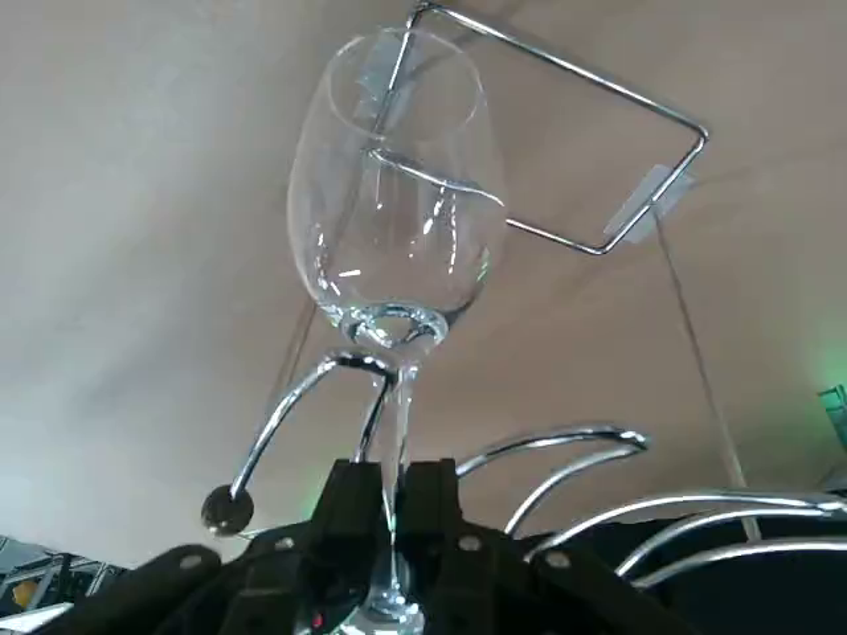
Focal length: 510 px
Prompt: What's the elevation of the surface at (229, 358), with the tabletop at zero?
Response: 0.0 cm

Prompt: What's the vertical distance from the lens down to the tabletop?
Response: 31.3 cm

